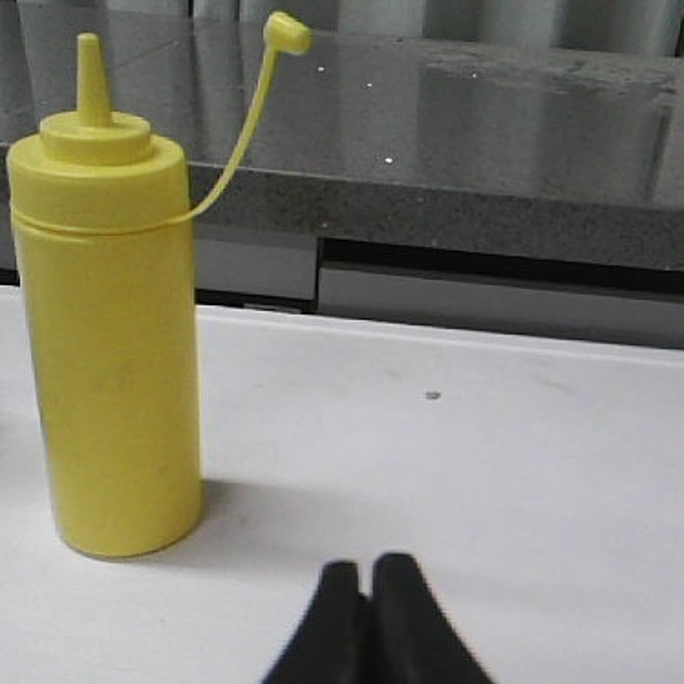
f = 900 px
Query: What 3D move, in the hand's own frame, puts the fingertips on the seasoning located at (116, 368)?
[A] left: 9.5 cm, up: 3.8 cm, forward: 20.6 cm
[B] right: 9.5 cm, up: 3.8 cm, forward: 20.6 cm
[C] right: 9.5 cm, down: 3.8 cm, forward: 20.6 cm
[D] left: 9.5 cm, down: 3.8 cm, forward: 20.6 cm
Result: [D]
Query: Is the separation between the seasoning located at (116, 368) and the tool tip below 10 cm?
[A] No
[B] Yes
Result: [A]
